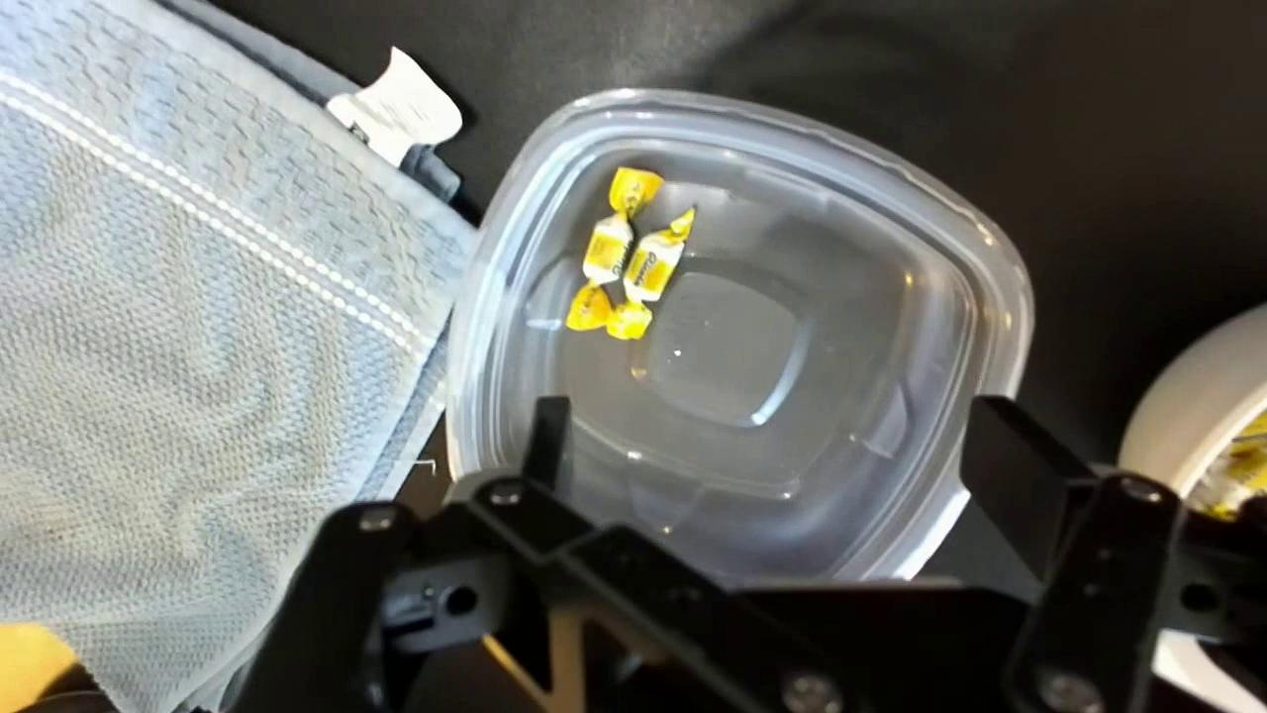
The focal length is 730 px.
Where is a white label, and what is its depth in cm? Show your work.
Position in the image: (398, 115)
Endpoints: (366, 142), (431, 79)
Size in pixels = √((431 - 366)² + (142 - 79)²) = 91 px
Real size ≈ 3.2 cm
Distance from the camera = focal length × real size / size in pixels = 730 × 3.2 / 91 = 25.7 cm
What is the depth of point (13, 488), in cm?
34.6
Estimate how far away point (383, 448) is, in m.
0.32
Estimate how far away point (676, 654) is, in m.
0.08
